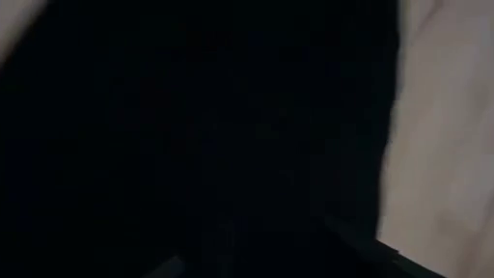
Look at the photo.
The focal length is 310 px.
Ignoring sideways offset, the black fabric located at 174,129 is ahead of the fingertips along the gripper's pointing direction by 0.08 m.
To be in line with the black fabric located at 174,129, the fingertips should slide 0.05 m left.
